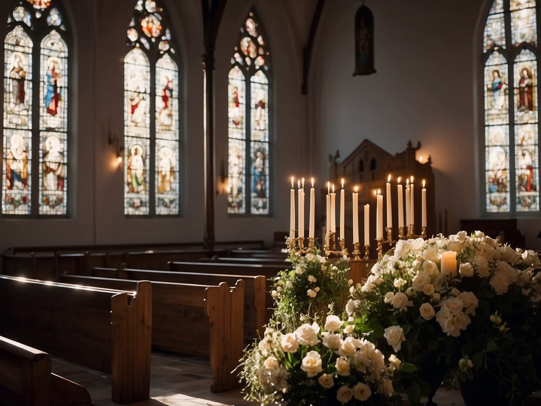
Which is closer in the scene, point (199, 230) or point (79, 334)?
point (79, 334)

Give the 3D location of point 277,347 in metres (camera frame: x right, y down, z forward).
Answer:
(0.02, 0.40, 1.76)

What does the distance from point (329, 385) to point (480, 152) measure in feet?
33.9

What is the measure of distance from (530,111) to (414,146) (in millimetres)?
2042

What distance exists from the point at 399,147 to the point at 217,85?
359 cm

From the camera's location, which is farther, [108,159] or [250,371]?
[108,159]

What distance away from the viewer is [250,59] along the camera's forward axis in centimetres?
1286

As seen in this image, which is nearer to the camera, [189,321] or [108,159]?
[189,321]

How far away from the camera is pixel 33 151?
1025 centimetres

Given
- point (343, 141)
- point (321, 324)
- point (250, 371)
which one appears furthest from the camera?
point (343, 141)

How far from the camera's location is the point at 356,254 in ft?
11.2

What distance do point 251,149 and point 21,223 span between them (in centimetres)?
472

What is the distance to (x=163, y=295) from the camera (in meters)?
5.17

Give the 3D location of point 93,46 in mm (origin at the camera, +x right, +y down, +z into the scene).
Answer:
(-2945, -2608, 10729)

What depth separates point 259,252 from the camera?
946cm

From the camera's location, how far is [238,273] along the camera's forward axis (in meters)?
6.35

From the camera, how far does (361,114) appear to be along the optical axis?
12536mm

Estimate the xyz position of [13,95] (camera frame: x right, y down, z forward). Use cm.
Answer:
(-402, -169, 1009)

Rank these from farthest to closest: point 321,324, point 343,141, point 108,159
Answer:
point 343,141 > point 108,159 > point 321,324

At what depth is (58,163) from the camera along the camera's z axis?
10.5 m

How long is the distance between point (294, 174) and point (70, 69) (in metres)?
4.95

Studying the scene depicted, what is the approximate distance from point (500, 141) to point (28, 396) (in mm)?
10151

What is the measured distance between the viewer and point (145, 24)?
1155cm
